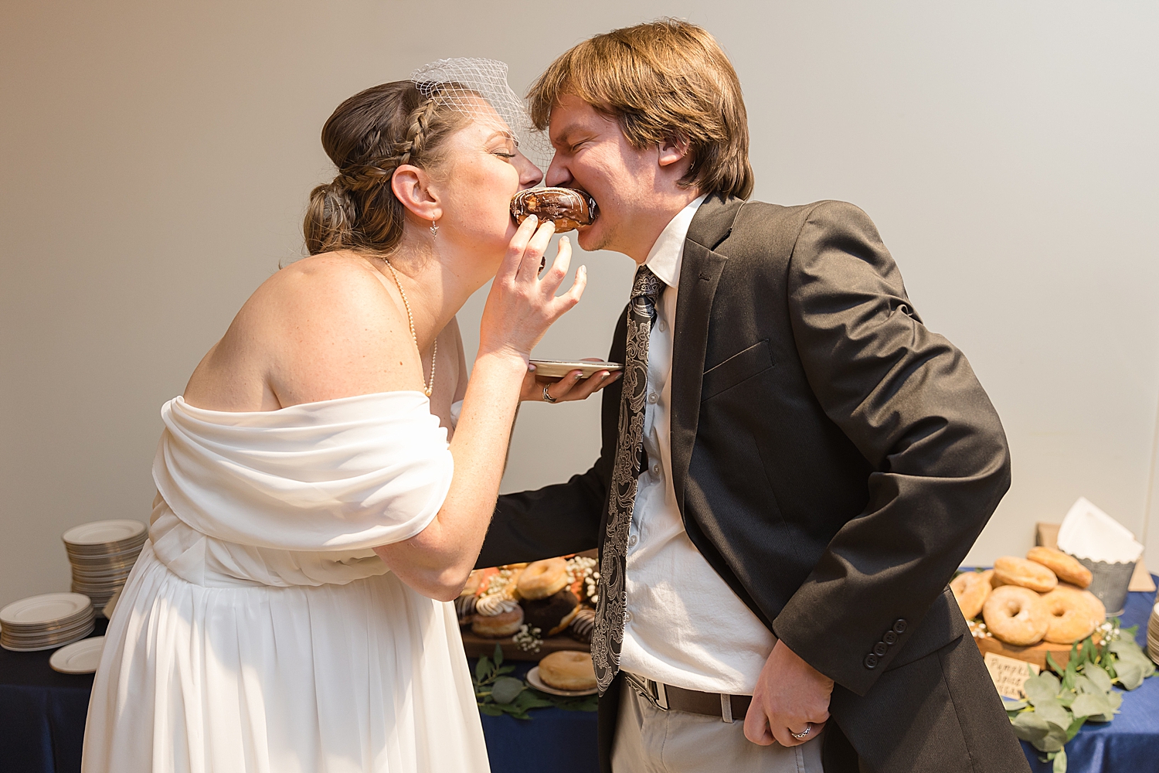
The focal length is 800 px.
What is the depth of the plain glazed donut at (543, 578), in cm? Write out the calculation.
Edges: (516, 585), (567, 575)
Physical size: about 16.2 cm
Size in the image = sqrt((567 - 516)^2 + (585 - 575)^2) = 52 px
Depth = focal length * physical size / size in the image = 800 * 16.2 / 52 = 249.2 cm
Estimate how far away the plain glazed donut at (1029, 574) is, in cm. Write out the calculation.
Edges: (993, 565), (1058, 581)
Physical size: about 20.8 cm
Size in the image = sqrt((1058 - 993)^2 + (581 - 565)^2) = 67 px
Depth = focal length * physical size / size in the image = 800 * 20.8 / 67 = 248.4 cm
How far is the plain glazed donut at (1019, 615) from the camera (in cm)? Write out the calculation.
Edges: (982, 614), (1049, 614)
Physical size: about 20.0 cm
Size in the image = 1049 - 982 = 67 px
Depth = focal length * physical size / size in the image = 800 * 20.0 / 67 = 238.8 cm
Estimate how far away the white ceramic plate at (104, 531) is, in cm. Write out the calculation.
Edges: (62, 535), (146, 528)
Physical size: about 29.9 cm
Size in the image = sqrt((146 - 62)^2 + (535 - 528)^2) = 84 px
Depth = focal length * physical size / size in the image = 800 * 29.9 / 84 = 284.8 cm
